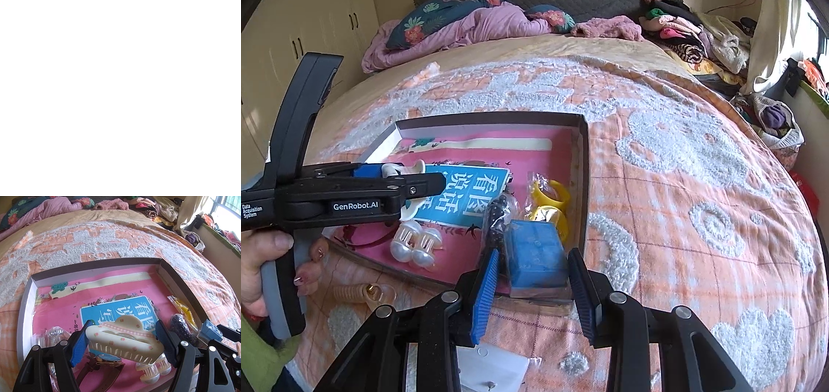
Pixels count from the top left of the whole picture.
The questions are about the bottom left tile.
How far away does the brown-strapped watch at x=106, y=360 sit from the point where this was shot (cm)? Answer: about 10.0 centimeters
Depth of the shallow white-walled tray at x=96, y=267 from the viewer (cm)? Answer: about 20.6 centimeters
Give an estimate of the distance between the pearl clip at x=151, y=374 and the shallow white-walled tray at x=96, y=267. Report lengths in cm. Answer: about 20.2 centimeters
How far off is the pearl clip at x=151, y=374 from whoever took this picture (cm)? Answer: about 9.1 centimeters
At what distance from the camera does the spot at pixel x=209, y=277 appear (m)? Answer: about 0.302 meters
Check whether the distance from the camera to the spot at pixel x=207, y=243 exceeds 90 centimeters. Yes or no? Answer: yes
